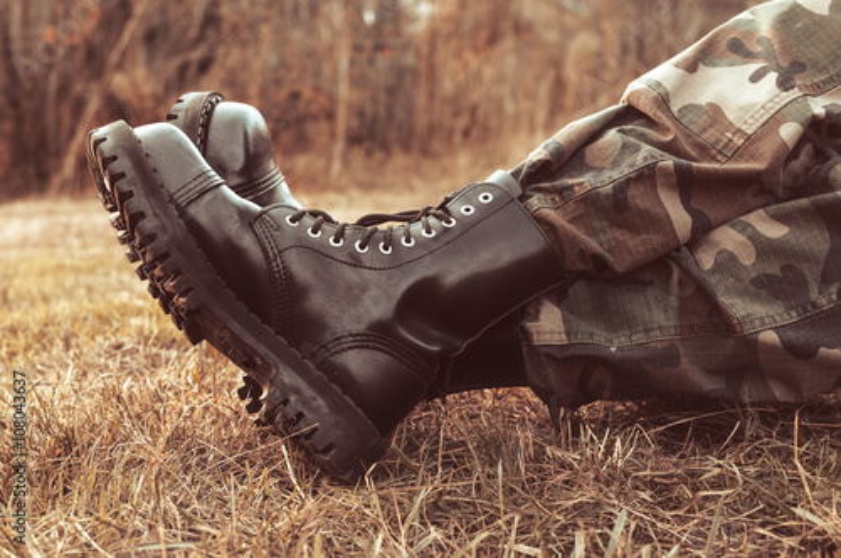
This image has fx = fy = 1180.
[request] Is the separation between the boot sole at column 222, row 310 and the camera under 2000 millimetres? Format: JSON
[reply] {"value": true}
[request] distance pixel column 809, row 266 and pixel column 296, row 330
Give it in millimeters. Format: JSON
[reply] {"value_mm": 365}
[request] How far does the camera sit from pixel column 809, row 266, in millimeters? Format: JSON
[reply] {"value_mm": 834}
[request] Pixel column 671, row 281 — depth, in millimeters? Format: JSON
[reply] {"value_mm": 845}
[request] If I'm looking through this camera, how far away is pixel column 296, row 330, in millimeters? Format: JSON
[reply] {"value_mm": 832}
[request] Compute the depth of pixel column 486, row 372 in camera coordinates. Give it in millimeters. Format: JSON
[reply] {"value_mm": 890}
